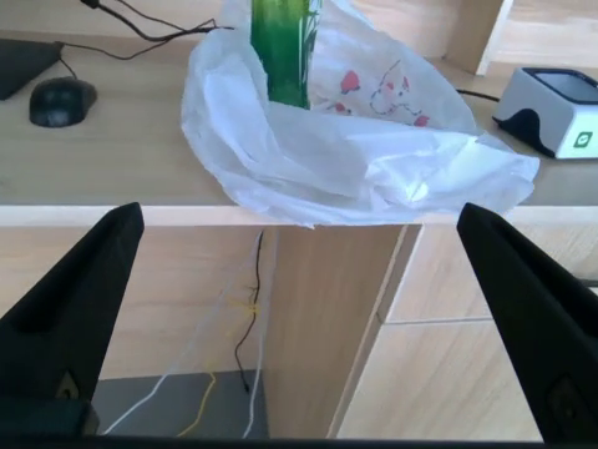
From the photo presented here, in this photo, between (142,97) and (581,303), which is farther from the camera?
(142,97)

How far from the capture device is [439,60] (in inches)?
29.58

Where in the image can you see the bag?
(360, 162)

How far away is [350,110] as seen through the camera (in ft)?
1.546

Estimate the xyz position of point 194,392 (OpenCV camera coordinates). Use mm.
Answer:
(-285, 458, 1081)

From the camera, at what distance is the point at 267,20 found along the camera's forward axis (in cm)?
34.5

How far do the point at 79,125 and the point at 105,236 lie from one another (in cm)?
33.3

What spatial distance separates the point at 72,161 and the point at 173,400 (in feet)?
3.015

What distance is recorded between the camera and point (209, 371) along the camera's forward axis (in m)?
1.145

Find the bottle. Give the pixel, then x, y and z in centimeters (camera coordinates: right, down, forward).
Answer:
(287, 50), at (-1.1, -15.2, 35.6)

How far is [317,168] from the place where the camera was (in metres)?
0.261

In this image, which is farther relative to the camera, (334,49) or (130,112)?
(334,49)

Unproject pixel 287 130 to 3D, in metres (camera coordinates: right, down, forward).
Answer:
(-0.008, -0.062, 0.270)

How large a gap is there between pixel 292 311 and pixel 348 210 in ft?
1.731

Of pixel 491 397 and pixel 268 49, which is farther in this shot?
pixel 491 397

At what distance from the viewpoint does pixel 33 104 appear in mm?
366

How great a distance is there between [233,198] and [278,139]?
5.3cm

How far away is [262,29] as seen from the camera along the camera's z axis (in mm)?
351

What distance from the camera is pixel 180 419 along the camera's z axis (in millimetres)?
1033
